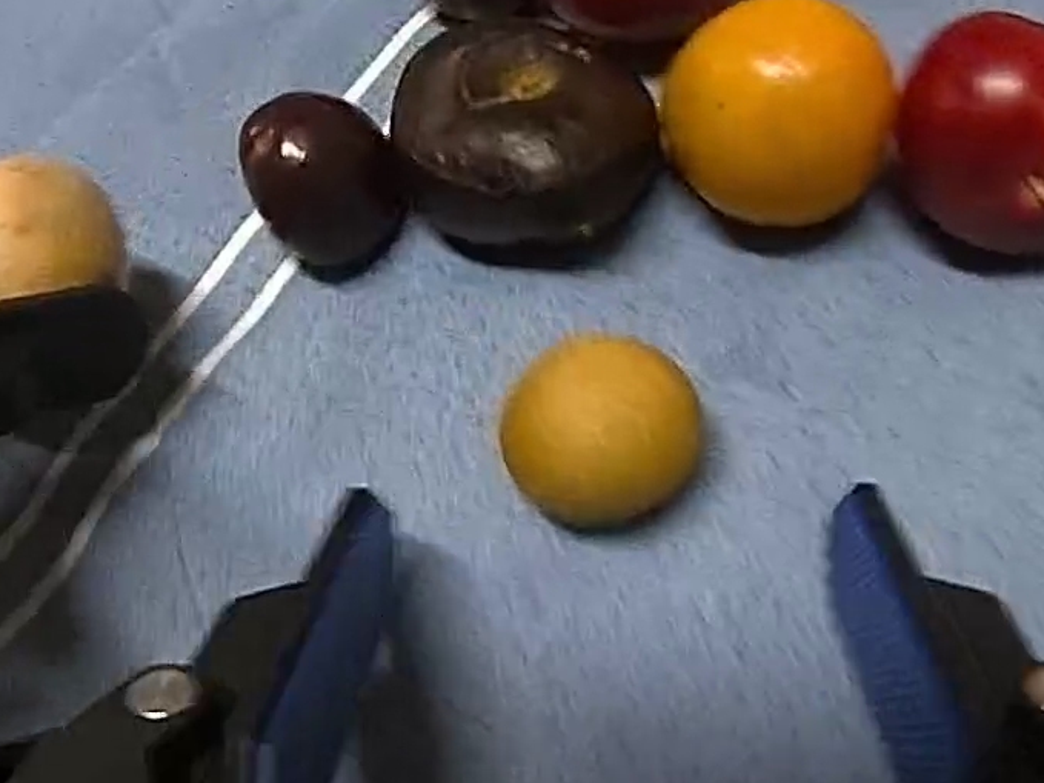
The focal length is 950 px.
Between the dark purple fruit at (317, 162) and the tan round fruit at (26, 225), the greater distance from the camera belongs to the dark purple fruit.
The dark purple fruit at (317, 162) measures 2.4 cm across.
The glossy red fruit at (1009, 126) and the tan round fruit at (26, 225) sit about 14.7 cm from each other.
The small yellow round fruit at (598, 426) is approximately 2.6 cm in width.
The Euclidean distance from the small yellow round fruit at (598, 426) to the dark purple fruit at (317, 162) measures 6.7 cm.
